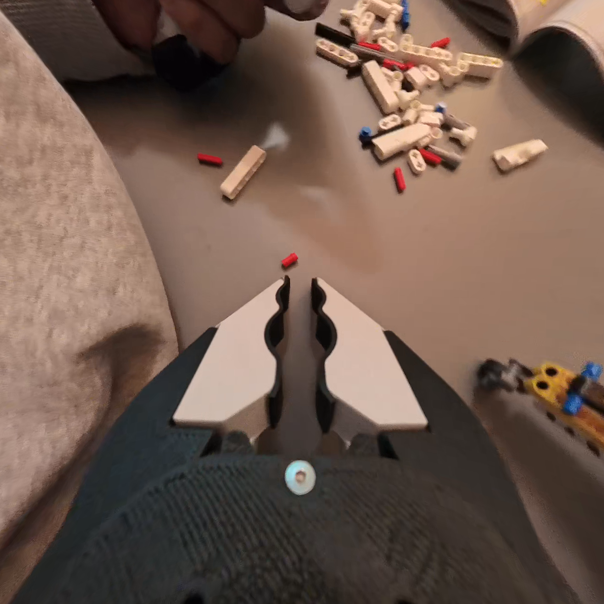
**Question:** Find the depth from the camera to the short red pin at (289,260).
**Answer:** around 156 mm

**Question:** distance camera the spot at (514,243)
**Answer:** around 167 mm

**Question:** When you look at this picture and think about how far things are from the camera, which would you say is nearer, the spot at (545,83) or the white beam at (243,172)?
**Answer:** the white beam at (243,172)

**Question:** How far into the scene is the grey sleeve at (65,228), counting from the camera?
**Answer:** around 103 mm

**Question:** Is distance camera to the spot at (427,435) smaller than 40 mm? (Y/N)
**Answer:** N

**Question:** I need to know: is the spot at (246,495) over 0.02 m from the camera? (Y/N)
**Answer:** Y

